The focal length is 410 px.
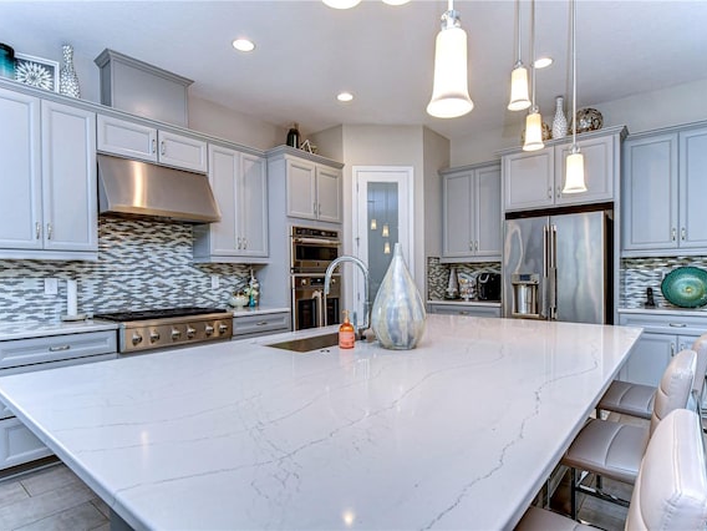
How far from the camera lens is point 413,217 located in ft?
14.8

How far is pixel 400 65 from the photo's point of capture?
322cm

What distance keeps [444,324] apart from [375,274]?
6.86ft

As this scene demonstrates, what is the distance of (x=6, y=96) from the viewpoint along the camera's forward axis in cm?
242

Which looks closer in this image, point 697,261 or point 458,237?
point 697,261

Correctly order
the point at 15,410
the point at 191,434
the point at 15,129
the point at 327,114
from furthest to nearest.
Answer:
the point at 327,114
the point at 15,129
the point at 15,410
the point at 191,434

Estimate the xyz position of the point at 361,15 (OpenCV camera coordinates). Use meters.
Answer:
(0.05, -1.57, 2.60)

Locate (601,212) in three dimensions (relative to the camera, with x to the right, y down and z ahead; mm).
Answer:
(2095, -446, 3488)

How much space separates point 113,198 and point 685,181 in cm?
436

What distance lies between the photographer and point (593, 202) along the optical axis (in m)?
3.65

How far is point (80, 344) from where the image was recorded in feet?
8.25

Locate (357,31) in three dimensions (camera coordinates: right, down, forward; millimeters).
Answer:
(30, -1571, 2779)

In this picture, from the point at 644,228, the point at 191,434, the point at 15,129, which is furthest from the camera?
the point at 644,228

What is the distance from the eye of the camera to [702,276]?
3.39m

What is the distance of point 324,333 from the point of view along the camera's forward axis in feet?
7.07

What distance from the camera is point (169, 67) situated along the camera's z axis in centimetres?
320

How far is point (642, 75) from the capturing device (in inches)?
134

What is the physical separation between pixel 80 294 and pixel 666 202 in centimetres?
464

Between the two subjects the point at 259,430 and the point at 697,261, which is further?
the point at 697,261

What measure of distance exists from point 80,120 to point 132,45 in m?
0.65

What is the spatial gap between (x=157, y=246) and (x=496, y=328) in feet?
8.92

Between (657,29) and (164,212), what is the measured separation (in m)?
3.61

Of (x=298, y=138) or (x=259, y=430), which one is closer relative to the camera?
(x=259, y=430)
